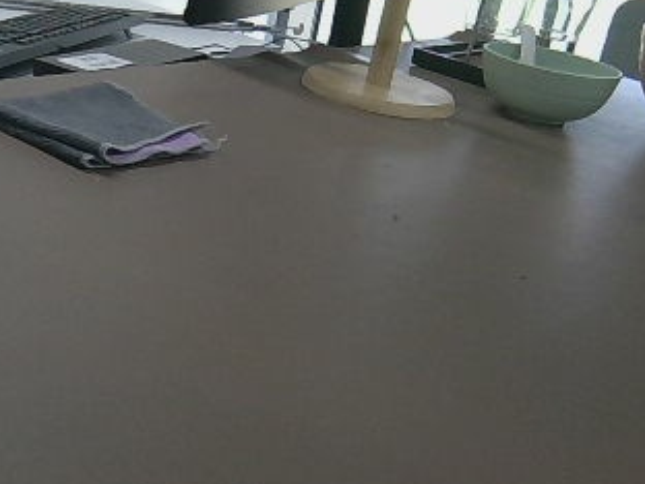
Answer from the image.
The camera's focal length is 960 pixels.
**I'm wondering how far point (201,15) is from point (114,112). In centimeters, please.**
31.0 centimeters

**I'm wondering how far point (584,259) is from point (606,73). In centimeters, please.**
41.9 centimeters

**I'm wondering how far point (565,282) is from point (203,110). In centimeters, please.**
33.5 centimeters

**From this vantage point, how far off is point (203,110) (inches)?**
30.8 inches

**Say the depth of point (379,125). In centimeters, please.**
85.1 centimeters

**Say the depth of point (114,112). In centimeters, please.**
69.0 centimeters

